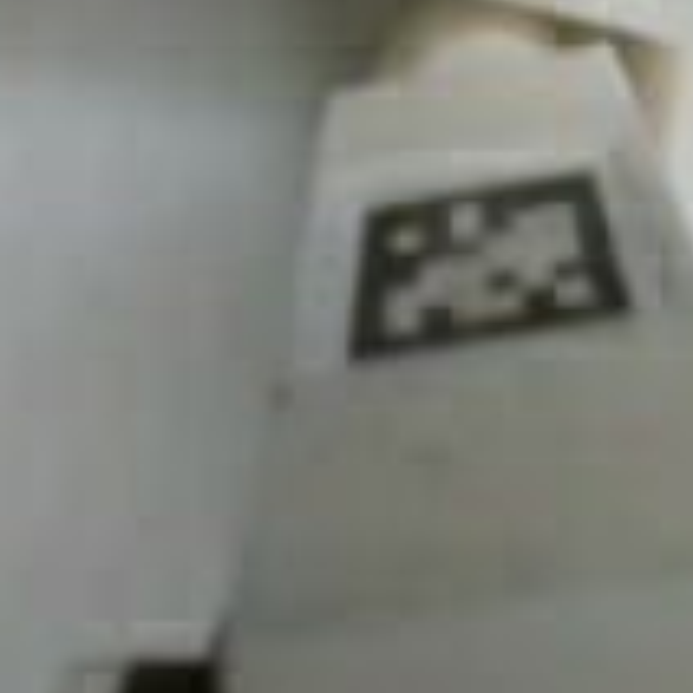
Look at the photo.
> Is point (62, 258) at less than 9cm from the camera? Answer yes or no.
no
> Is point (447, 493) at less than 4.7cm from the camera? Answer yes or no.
no
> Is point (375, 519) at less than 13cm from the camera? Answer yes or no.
yes
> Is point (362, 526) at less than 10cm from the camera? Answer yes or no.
yes
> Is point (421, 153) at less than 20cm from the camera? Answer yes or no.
yes
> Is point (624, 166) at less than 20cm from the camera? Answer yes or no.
yes
